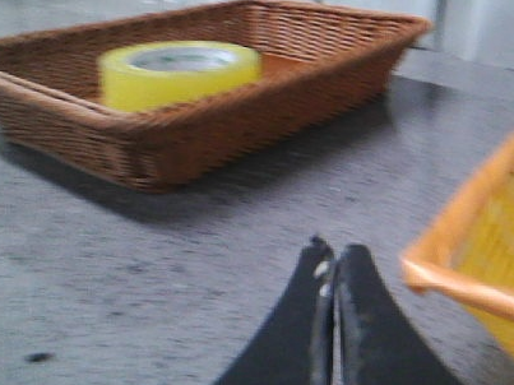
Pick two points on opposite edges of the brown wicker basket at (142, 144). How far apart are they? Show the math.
Actual size ≈ 30.6 cm
Edge pixels: (1, 127), (394, 65)
Size in the image = sqrt((394 - 1)^2 + (127 - 65)^2) = 398 px
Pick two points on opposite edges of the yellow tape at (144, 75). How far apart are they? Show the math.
Actual size ≈ 11.0 cm
Edge pixels: (101, 85), (257, 54)
Size in the image = sqrt((257 - 101)^2 + (85 - 54)^2) = 159 px
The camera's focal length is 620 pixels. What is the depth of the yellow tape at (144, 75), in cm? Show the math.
Distance from the camera = focal length * actual size / size in the image = 620 * 11.0 / 159 = 42.9 cm
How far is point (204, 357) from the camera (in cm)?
25.4
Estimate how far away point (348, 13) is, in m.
0.615
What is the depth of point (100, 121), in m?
0.332
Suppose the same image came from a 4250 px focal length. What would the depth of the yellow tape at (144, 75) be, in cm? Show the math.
Distance from the camera = focal length * actual size / size in the image = 4250 * 11.0 / 159 = 294.0 cm
